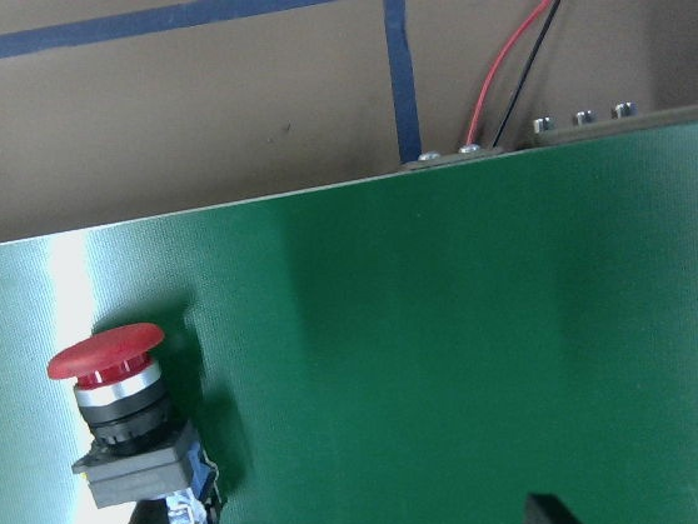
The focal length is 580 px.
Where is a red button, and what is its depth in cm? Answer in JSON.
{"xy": [113, 355], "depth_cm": 18.7}
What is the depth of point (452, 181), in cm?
20.1
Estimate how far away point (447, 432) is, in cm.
21.6
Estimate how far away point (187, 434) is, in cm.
20.0
